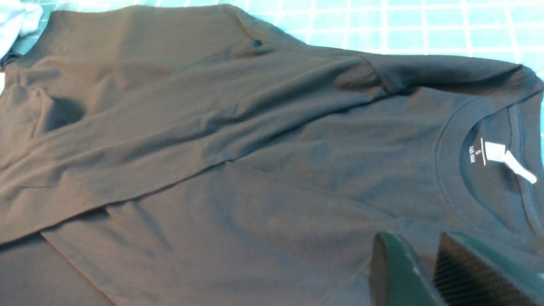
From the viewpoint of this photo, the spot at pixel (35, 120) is 0.509 meters away.
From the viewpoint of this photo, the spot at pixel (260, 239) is 0.374 meters away.
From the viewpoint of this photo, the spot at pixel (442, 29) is 0.481 meters away.
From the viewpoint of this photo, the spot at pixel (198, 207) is 0.402 meters away.
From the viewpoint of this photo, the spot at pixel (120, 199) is 0.422 meters away.
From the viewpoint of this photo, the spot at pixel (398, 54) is 0.471 meters away.
